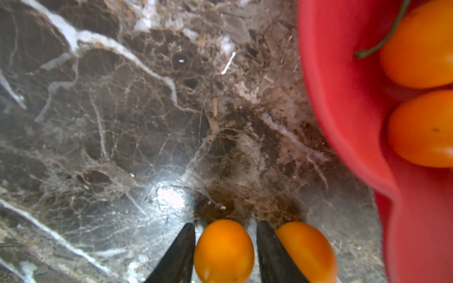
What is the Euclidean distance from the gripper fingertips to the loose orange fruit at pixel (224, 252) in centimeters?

roughly 1.8 centimeters

